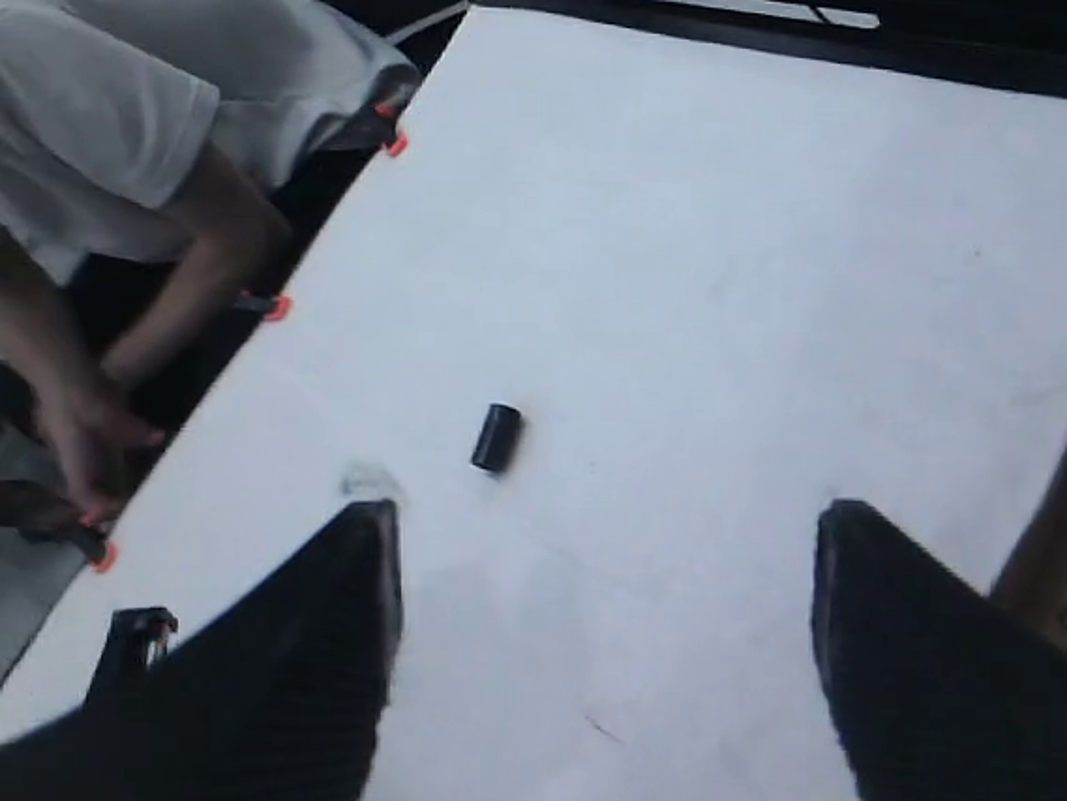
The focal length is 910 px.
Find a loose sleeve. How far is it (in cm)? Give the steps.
Position in the image: (497, 439)
Edges: (487, 471), (510, 408)
Span in pixels = √((510 − 487)² + (471 − 408)²) = 67 px
Physical span ≈ 3.7 cm
Depth = focal length × physical span / span in pixels = 910 × 3.7 / 67 = 50.3 cm
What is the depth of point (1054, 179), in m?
0.410
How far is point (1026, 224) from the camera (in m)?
0.407
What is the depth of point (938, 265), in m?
0.421
